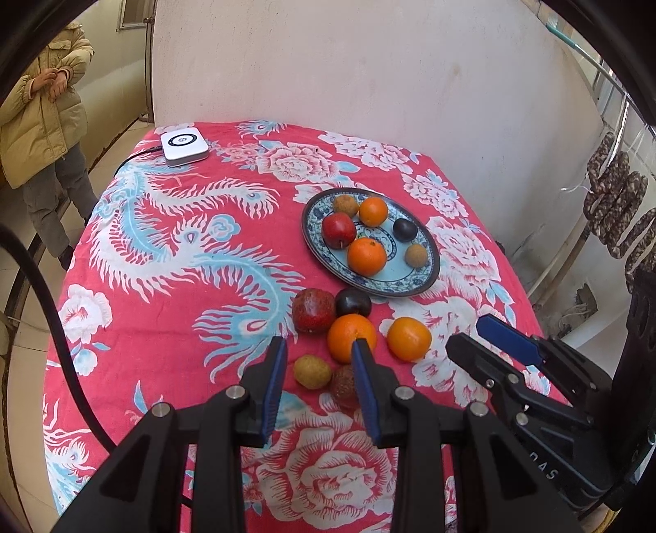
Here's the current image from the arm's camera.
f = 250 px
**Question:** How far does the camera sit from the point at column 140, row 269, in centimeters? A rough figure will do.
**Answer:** 17 cm.

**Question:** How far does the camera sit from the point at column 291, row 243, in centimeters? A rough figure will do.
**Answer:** 23 cm.

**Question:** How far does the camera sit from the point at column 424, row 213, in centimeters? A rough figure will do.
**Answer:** 32 cm.

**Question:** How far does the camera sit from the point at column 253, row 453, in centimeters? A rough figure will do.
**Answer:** 12 cm.

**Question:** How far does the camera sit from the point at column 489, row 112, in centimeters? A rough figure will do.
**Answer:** 36 cm.

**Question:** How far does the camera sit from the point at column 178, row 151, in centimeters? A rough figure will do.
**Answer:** 25 cm.

